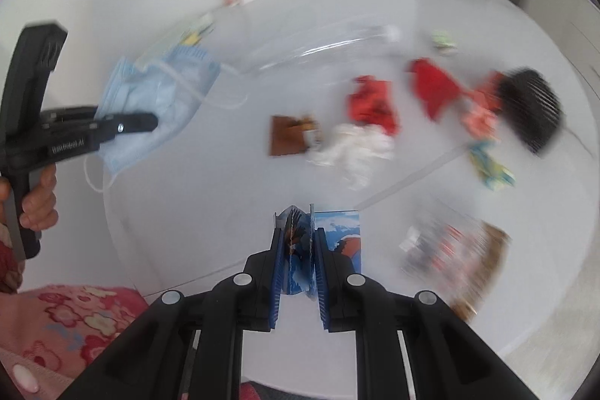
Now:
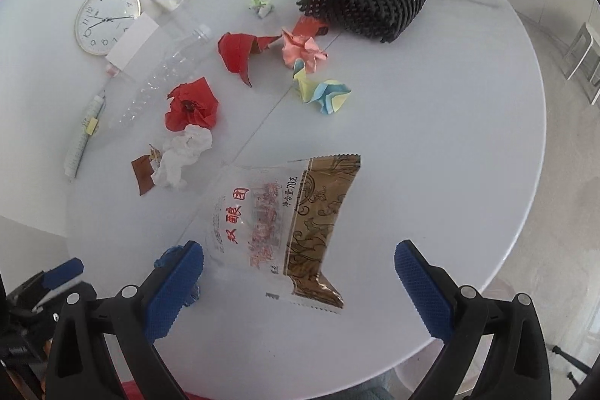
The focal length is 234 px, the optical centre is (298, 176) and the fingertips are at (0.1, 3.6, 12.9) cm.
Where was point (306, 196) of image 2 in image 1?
[488, 254]
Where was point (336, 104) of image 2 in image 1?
[497, 185]
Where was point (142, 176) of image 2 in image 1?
[280, 137]
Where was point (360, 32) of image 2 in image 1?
[516, 126]
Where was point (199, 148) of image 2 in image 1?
[380, 154]
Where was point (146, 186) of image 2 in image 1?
[282, 150]
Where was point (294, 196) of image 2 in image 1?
[484, 252]
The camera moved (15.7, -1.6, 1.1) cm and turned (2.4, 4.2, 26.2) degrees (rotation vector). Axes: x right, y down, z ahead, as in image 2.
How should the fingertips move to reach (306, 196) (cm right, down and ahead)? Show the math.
Same point in image 1: (488, 254)
Lens distortion: too large to triangulate
Estimated depth ~ 13.5 cm
Right of the camera = (x - centre x) * depth / focal length = (306 - 298) * 13.5 / 234 = 0.5 cm
Down from the camera = (y - centre y) * depth / focal length = (196 - 176) * 13.5 / 234 = 1.2 cm
From the fingertips = (right, down, depth) - fingertips = (0.5, 1.2, 13.5) - (0.1, 3.6, 12.9) = (0.4, -2.4, 0.6) cm
Between the fingers? no
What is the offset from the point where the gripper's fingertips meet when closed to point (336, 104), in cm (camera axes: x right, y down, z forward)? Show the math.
Same point in image 1: (497, 185)
Lens distortion: too large to triangulate
Estimated depth ~ 19.0 cm
Right of the camera ~ 3.2 cm
Down from the camera ~ -6.2 cm
From the fingertips = (right, down, depth) - fingertips = (3.2, -6.2, 19.0) - (0.1, 3.6, 12.9) = (3.1, -9.8, 6.1) cm
Between the fingers? no
